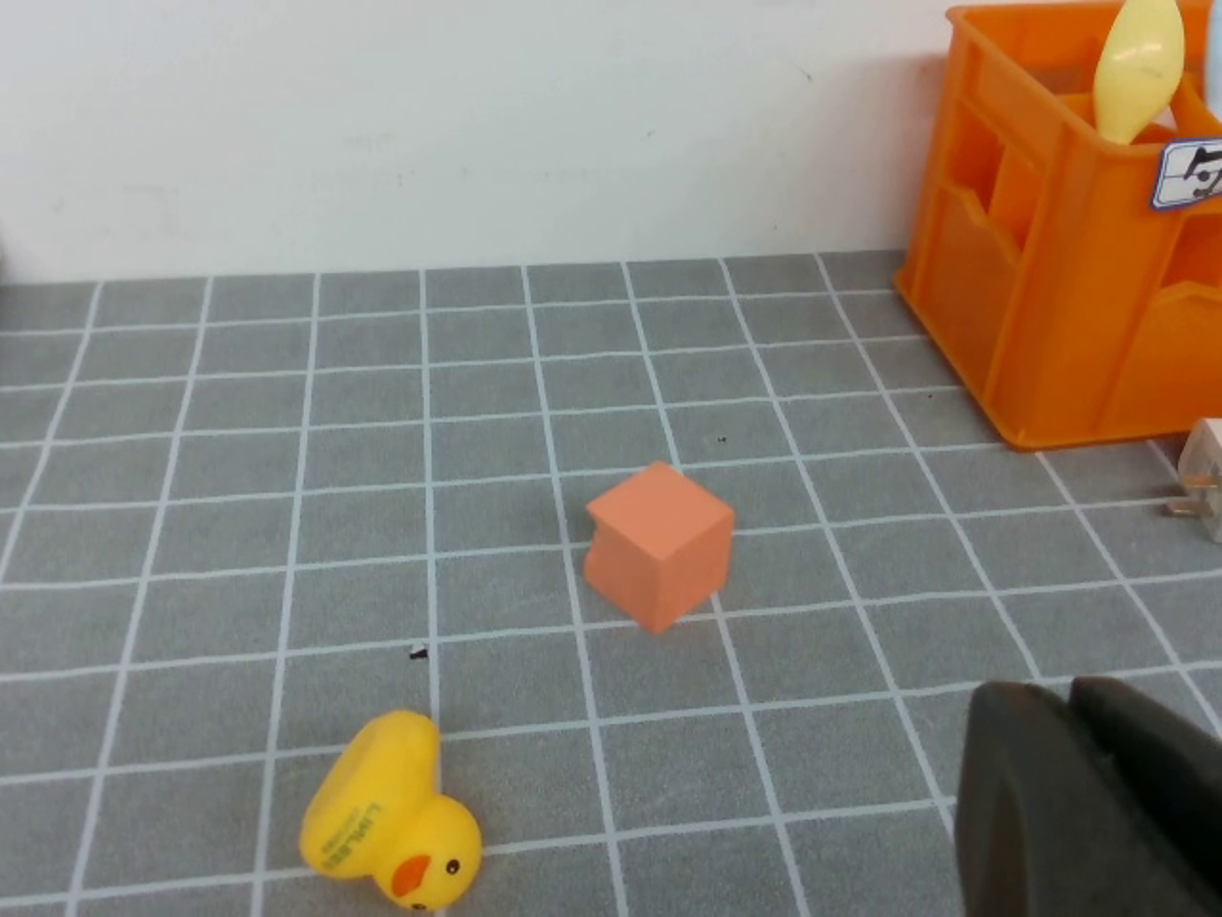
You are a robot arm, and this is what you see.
<question>Which side edge, right or left, could the duck reach only after the longer sideways trip?</question>
<answer>right</answer>
<question>If this image were projected onto a see-through screen, is the duck on the left or right for viewers behind the screen?</question>
<answer>right</answer>
